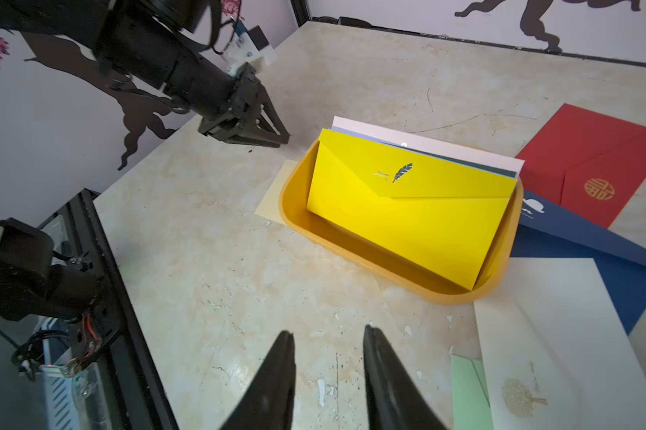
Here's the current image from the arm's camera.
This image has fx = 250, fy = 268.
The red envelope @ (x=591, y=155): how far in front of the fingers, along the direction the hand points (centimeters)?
23.3cm.

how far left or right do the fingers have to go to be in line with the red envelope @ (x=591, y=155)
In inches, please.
12.6in to the right.

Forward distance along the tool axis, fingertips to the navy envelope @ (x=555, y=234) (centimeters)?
15.4cm.

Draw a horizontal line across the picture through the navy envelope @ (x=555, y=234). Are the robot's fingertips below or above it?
Below.

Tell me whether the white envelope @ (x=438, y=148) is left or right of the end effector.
Right.

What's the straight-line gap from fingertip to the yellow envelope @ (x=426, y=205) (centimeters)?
20.1cm.

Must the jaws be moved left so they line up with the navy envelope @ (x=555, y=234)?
No.

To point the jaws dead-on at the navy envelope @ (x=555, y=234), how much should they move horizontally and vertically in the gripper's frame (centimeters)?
23.4cm to the right, 5.4cm down.

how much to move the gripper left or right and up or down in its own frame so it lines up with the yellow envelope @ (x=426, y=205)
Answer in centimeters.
10.1cm to the right, 3.1cm down.

